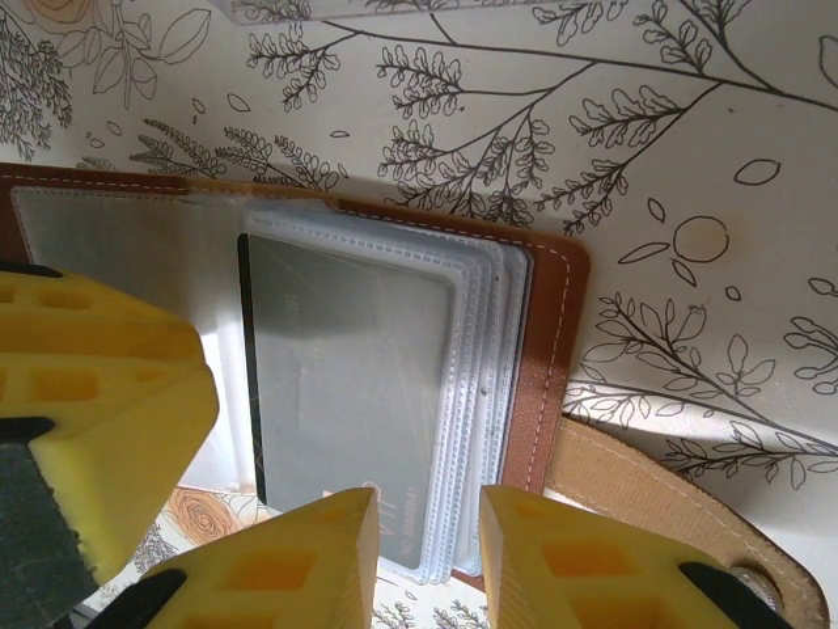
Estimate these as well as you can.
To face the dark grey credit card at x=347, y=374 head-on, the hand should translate two centimetres to the left and one centimetre up.
